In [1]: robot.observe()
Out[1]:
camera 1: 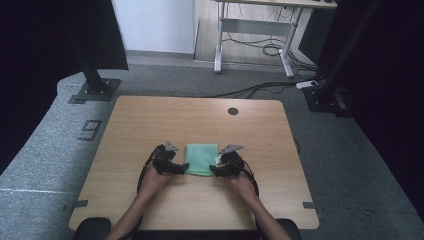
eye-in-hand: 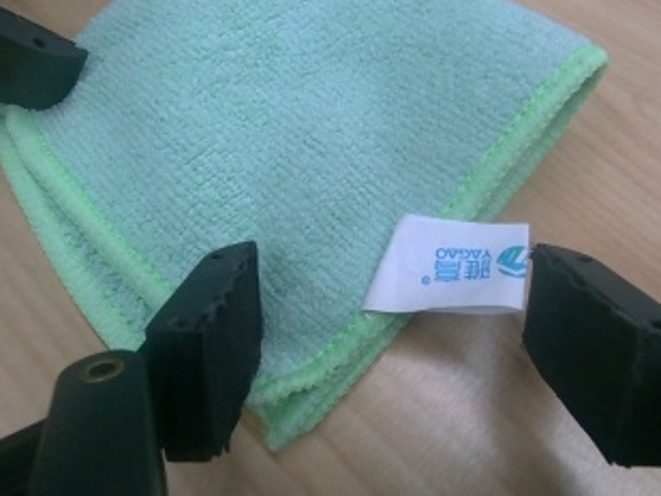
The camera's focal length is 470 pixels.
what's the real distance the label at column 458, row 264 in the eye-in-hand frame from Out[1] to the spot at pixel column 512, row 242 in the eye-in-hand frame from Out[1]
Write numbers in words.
One centimetre
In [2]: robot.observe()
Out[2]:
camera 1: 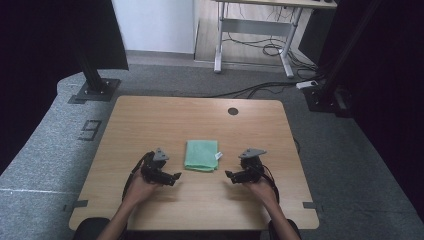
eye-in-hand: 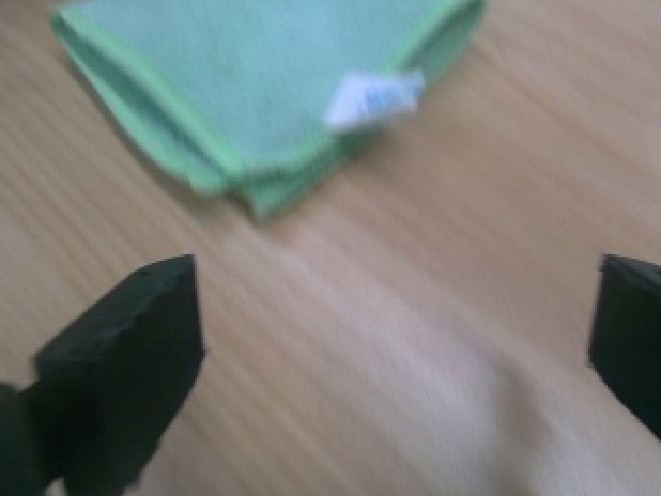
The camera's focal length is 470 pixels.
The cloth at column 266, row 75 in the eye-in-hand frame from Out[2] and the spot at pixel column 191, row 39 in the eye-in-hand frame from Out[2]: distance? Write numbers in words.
Four centimetres
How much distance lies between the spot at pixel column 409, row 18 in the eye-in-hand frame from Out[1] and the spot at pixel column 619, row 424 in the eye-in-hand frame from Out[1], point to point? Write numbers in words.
Nine centimetres
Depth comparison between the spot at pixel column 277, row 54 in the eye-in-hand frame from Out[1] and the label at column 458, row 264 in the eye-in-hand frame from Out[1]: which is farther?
The spot at pixel column 277, row 54 in the eye-in-hand frame from Out[1]
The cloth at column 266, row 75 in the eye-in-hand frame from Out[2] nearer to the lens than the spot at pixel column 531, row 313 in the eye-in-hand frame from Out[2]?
Nope
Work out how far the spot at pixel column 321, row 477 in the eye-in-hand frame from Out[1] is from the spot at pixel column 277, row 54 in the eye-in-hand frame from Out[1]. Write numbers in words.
Ten centimetres
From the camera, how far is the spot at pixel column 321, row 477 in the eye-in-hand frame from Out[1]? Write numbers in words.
Ten centimetres
